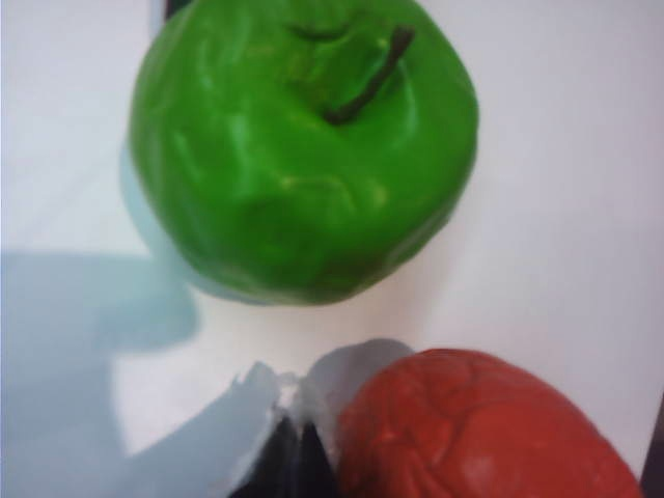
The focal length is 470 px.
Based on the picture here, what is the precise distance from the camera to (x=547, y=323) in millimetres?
185

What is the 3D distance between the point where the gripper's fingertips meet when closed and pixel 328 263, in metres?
0.036

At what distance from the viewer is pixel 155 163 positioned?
0.090 metres

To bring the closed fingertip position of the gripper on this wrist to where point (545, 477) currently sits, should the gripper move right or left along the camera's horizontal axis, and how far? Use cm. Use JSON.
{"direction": "right", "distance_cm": 4.6}

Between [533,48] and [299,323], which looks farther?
[533,48]

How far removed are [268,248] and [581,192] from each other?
176 mm

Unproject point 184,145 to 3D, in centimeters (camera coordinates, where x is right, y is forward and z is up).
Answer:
(-2.8, 8.5, 1.9)

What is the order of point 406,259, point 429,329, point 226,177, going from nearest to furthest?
point 226,177 → point 406,259 → point 429,329

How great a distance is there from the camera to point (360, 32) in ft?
0.309

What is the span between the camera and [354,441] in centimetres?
10.2

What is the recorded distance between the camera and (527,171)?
0.664 feet

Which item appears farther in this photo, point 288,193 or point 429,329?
point 429,329

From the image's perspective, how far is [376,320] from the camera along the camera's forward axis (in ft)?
0.517

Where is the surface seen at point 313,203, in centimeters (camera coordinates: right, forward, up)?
(-0.5, 8.5, 0.8)

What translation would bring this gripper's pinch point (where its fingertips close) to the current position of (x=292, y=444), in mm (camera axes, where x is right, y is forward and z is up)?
(0, -2, 0)

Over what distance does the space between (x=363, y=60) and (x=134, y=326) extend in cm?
9.1

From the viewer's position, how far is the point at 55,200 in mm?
129

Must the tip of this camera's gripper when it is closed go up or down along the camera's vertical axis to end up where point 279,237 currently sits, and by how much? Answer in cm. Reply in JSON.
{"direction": "up", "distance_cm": 4.0}

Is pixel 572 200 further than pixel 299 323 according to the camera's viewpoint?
Yes

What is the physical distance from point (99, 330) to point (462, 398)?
0.094 m

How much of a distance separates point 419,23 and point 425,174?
0.034 meters

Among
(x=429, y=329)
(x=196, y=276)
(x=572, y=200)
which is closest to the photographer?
(x=196, y=276)

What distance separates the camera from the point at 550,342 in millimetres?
184

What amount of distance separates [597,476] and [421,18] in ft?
0.323

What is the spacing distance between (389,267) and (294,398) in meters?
0.061

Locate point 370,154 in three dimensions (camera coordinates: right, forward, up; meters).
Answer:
(0.006, 0.091, 0.019)

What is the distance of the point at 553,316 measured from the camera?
0.615 feet
